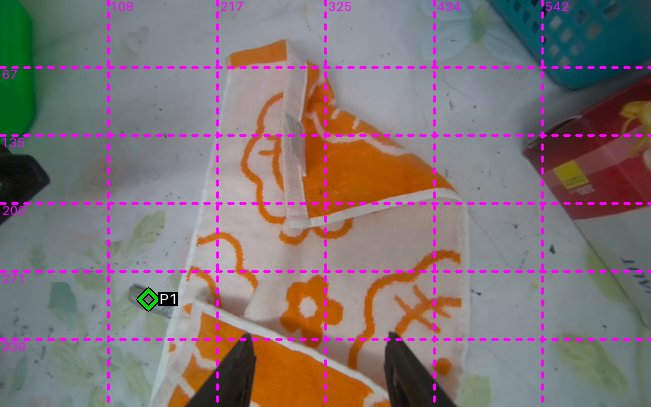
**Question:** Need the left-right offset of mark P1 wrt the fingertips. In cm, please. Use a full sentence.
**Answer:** Measured left/right from the fingertips, mark P1 sits 16.1 cm left.

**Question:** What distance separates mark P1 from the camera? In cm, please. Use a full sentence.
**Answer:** The scene depth at mark P1 is 21.5 cm.

